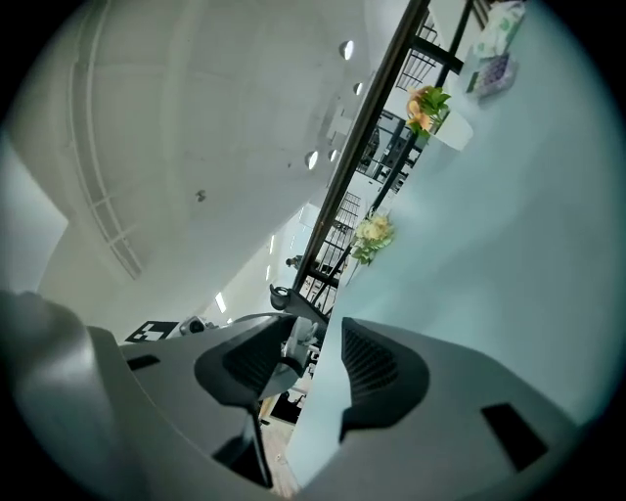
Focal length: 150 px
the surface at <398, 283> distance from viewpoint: 1 ft
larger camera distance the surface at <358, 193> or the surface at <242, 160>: the surface at <358, 193>
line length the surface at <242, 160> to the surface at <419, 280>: 12 ft
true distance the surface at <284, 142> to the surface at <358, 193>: 13 ft
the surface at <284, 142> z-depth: 12 ft
